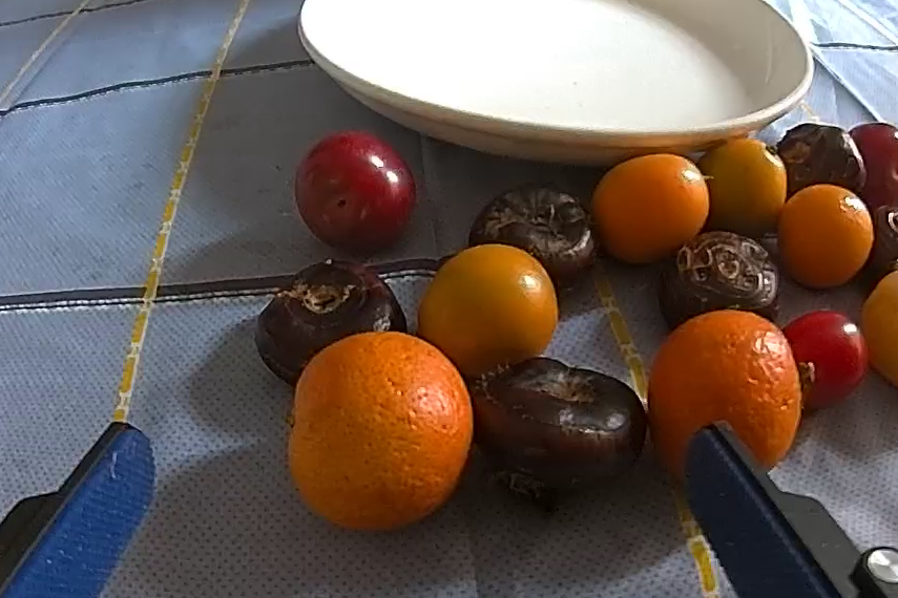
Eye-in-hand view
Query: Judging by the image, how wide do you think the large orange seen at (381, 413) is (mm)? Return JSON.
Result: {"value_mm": 39}
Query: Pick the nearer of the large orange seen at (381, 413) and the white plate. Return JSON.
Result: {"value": "large orange"}
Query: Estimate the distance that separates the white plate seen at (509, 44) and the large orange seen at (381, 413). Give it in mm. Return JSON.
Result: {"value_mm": 250}
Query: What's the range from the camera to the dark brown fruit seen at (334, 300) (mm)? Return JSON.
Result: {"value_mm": 187}
